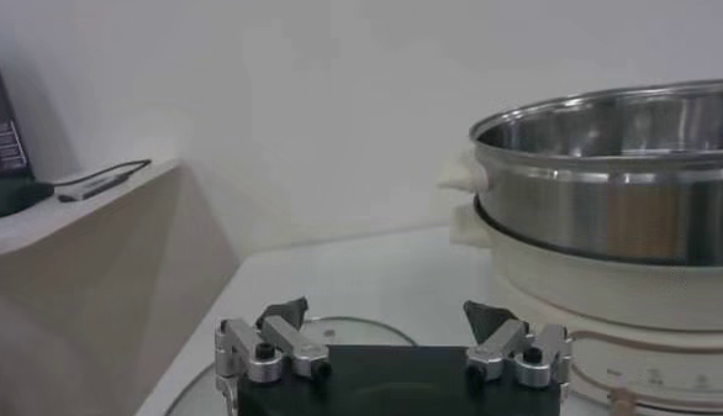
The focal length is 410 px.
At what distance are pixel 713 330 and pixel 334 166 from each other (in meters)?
0.531

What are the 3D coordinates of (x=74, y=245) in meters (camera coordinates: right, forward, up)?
(-0.540, 0.771, -0.070)

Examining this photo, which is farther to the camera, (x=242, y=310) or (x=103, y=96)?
(x=103, y=96)

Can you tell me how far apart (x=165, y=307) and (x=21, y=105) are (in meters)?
0.429

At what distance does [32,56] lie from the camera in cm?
67.7

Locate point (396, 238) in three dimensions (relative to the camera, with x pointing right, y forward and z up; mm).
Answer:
(60, 686, -52)

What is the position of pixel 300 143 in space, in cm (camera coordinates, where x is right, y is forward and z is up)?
(-10.1, 68.3, 10.7)

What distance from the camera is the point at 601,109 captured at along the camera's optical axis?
467 millimetres

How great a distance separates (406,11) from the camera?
61.0 cm

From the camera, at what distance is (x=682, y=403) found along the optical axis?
0.916 feet

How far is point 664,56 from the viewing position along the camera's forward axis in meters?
0.600

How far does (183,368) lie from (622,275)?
480 millimetres

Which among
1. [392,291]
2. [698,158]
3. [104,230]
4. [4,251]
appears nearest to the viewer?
[698,158]

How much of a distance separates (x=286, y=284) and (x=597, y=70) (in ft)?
1.892

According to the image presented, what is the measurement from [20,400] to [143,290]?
1.387ft

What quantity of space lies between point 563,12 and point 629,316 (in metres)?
0.491

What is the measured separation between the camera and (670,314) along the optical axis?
26.7cm

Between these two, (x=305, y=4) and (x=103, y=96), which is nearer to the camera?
(x=305, y=4)

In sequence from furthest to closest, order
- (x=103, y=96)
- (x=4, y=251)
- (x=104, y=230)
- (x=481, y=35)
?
1. (x=104, y=230)
2. (x=103, y=96)
3. (x=481, y=35)
4. (x=4, y=251)

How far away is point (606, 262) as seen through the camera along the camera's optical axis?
270 millimetres

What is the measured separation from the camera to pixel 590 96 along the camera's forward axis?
1.536 ft

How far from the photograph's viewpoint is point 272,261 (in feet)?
2.323

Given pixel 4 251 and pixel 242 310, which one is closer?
pixel 4 251
